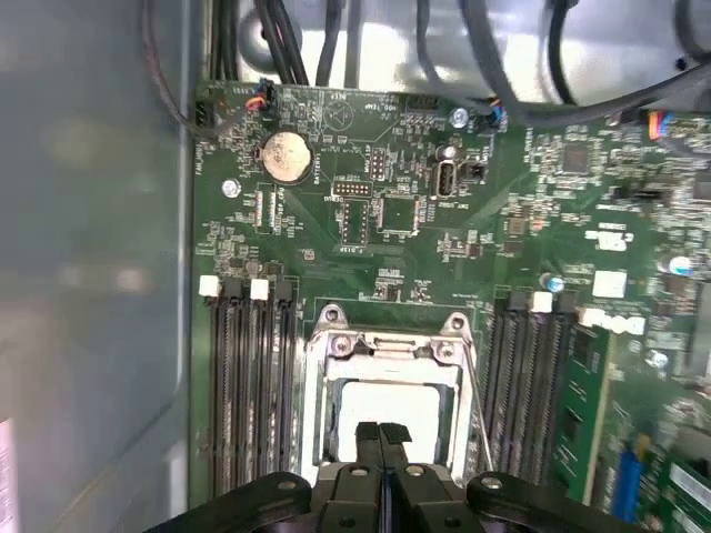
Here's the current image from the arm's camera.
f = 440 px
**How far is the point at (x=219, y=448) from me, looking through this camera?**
approximately 20.4 centimetres

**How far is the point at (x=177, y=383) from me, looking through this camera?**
approximately 19.3 centimetres

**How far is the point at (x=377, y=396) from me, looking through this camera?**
approximately 19.5 centimetres

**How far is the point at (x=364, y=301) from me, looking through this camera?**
approximately 19.8 centimetres

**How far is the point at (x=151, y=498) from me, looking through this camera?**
approximately 17.8 centimetres

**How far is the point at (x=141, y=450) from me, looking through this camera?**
approximately 16.3 centimetres

